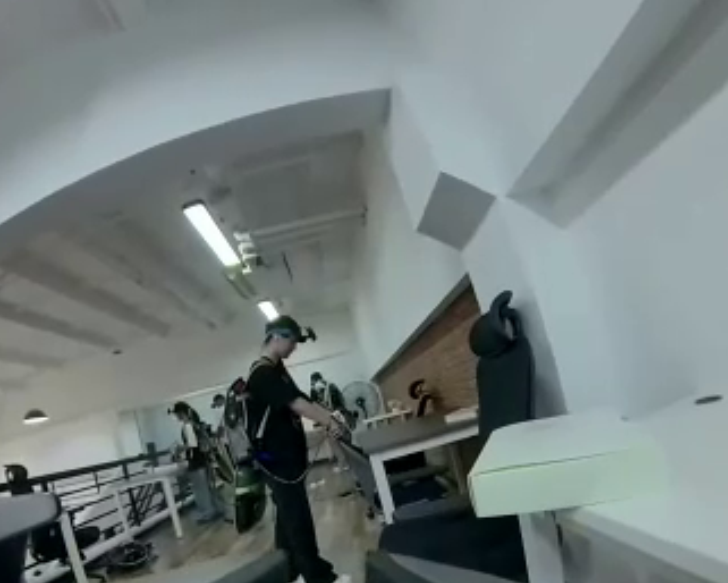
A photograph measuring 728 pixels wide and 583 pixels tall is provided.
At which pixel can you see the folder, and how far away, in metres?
(572, 468), 0.327 metres

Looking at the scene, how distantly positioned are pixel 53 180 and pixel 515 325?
200.6cm

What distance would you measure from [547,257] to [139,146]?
1609 mm

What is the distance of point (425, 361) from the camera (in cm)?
300.1

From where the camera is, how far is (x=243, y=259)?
3.69 m

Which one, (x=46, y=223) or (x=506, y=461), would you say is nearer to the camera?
(x=506, y=461)

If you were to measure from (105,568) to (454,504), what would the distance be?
3.38 m

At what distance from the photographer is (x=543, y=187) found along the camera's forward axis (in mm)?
1117

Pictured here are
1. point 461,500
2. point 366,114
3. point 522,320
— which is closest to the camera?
point 461,500

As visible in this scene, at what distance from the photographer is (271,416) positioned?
64.17 inches

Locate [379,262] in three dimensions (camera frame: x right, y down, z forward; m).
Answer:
(0.149, -0.280, 3.302)

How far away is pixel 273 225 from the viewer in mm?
3431

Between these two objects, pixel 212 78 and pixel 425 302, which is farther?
pixel 425 302

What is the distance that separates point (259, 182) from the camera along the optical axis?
3060mm

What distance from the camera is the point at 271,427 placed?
1606mm

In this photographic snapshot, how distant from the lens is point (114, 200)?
1460 mm

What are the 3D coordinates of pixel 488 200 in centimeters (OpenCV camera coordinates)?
(42.4, -32.0, 118.6)

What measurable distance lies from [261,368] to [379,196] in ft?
5.66
